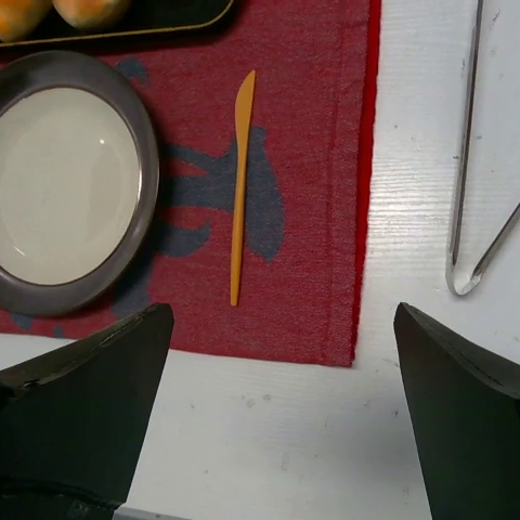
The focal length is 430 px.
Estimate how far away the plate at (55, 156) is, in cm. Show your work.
Physical size ≈ 22.1 cm
Opposite edges: (56, 51), (56, 314)
Size in the image = 314 - 51 = 263 px
Distance = focal length · physical size / size in the image = 430 · 22.1 / 263 = 36.1 cm
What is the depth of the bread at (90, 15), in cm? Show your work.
Physical size ≈ 4.8 cm
Opposite edges: (61, 15), (121, 15)
Size in the image = 121 - 61 = 60 px
Distance = focal length · physical size / size in the image = 430 · 4.8 / 60 = 34.4 cm
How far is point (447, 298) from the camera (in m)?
0.311
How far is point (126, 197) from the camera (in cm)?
35.3
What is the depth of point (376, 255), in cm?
32.3
